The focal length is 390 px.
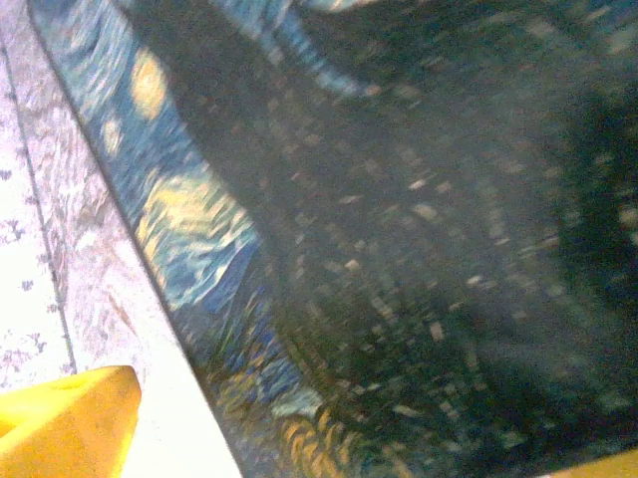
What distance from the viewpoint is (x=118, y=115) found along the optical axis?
26.9 cm

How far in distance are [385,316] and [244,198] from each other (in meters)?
0.094

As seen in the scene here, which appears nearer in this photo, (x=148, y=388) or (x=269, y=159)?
(x=269, y=159)

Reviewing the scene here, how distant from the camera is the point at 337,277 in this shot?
170mm

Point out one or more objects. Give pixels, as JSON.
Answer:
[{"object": "swirl-painted box", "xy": [400, 248]}]

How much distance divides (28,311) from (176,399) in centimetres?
25.1

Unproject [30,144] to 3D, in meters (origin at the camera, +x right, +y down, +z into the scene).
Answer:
(-0.278, -0.092, 0.376)

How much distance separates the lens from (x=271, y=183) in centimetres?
18.9

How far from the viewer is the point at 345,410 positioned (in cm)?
17.3

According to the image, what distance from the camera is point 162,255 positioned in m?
0.249

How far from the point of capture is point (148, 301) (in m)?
0.265

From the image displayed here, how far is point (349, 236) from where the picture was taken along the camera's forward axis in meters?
0.165

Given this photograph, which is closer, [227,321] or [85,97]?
[227,321]

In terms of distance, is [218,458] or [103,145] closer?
[218,458]

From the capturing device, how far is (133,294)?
0.910ft

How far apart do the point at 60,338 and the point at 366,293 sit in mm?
349

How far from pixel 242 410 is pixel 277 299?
0.072 meters

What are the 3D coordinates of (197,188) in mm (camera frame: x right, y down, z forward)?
(-68, -29, 223)
